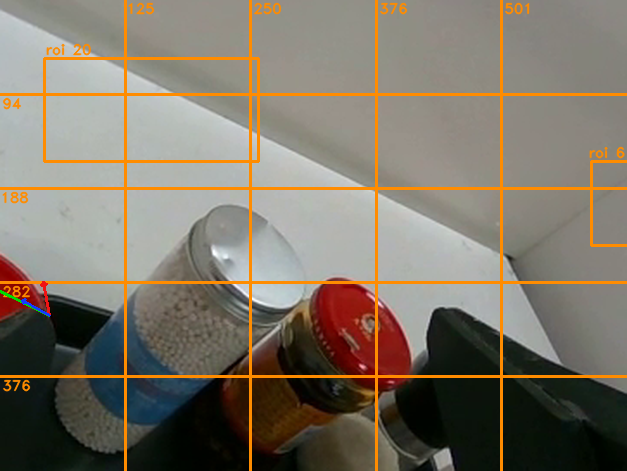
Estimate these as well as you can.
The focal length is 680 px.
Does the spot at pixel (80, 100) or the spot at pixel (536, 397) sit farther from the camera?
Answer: The spot at pixel (80, 100) sits farther back.
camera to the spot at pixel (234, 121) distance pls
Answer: The depth is 29 inches.
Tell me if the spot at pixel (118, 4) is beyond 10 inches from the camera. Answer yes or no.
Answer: yes
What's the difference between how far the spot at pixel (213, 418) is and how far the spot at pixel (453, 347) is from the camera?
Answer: 10 inches behind.
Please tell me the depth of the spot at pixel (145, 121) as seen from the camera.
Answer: About 23 inches.
